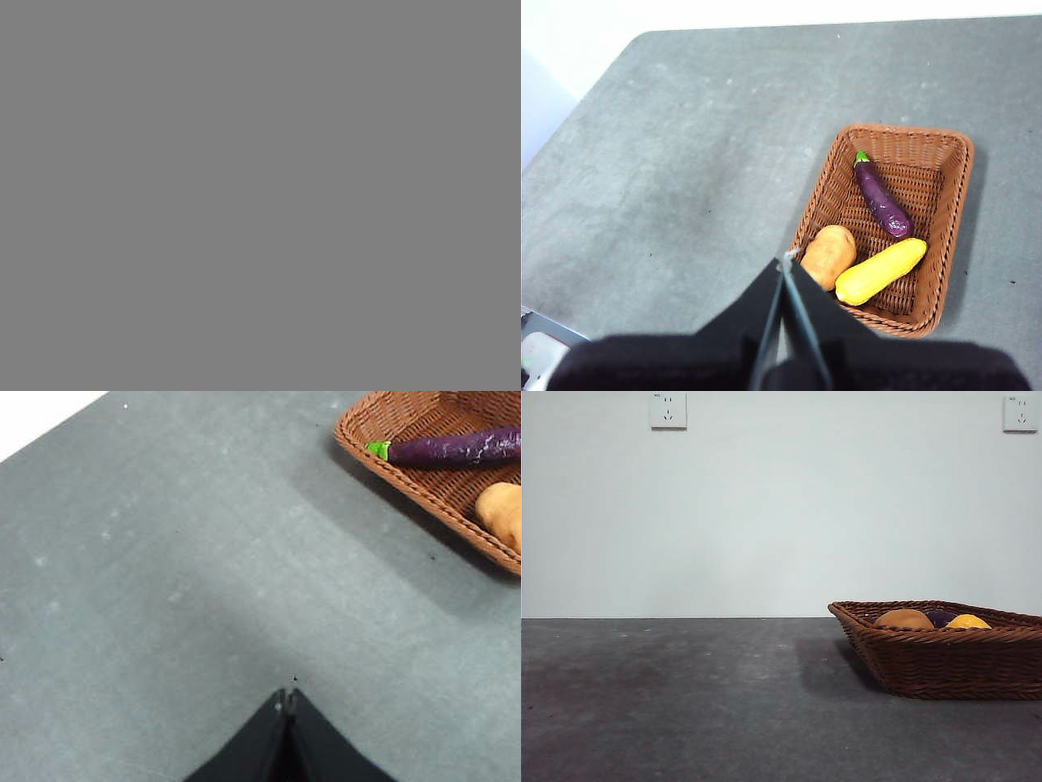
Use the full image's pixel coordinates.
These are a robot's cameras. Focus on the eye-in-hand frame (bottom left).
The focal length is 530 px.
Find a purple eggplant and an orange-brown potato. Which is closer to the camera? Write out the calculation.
Purple eggplant: pixel (454, 447), depth ≈ 54.8 cm
Orange-brown potato: pixel (520, 520), depth ≈ 47.7 cm
Depths: 47.7 < 54.8
Closer to the camera: orange-brown potato
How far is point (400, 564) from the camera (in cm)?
55.2
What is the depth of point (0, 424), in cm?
70.6
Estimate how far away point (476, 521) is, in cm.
54.6
